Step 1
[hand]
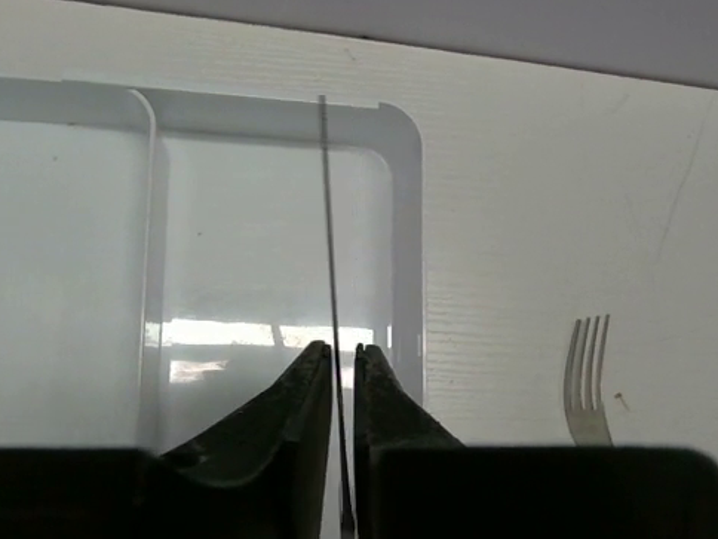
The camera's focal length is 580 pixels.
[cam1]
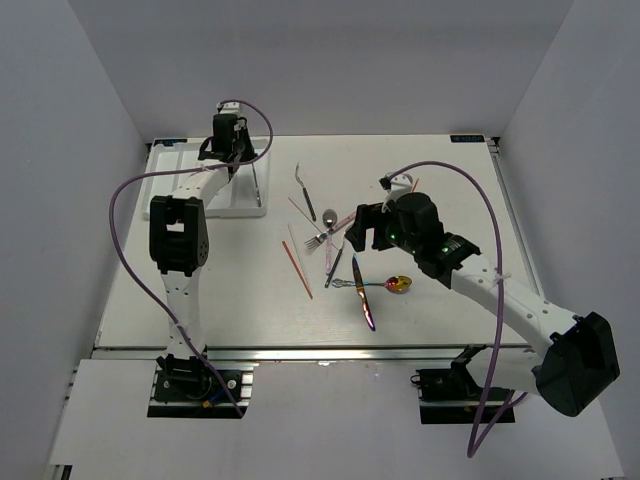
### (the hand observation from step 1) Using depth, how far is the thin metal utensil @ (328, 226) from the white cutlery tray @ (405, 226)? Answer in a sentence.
distance from the thin metal utensil @ (328, 226) to the white cutlery tray @ (405, 226) is roughly 3.4 centimeters

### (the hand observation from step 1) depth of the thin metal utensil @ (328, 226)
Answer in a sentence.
Looking through the camera, the thin metal utensil @ (328, 226) is about 25.8 centimeters away.

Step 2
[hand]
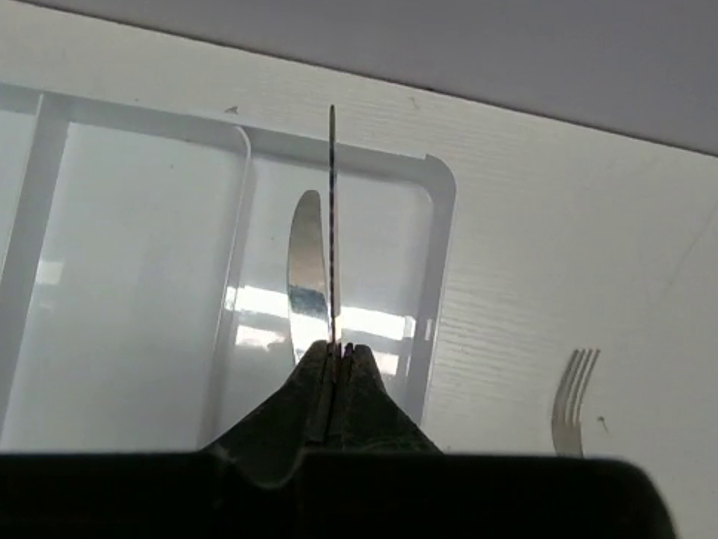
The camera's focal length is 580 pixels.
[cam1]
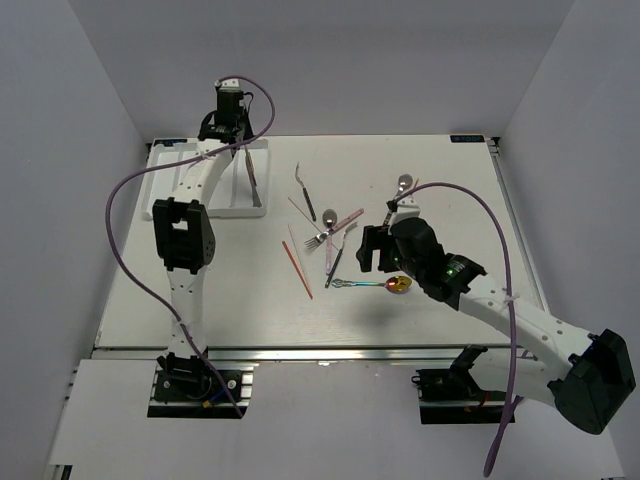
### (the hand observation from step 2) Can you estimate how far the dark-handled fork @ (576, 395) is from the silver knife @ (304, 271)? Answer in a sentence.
The direct distance between the silver knife @ (304, 271) and the dark-handled fork @ (576, 395) works out to 16.5 centimeters.

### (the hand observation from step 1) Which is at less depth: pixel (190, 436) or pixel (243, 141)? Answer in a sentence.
From the camera's viewpoint, the closer of pixel (190, 436) and pixel (243, 141) is pixel (190, 436).

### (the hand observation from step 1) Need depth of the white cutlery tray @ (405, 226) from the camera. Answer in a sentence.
The range from the camera to the white cutlery tray @ (405, 226) is 25.4 centimeters.

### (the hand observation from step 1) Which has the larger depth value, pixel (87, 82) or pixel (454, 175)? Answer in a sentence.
Seen from the camera, of pixel (87, 82) and pixel (454, 175) the further one is pixel (454, 175).

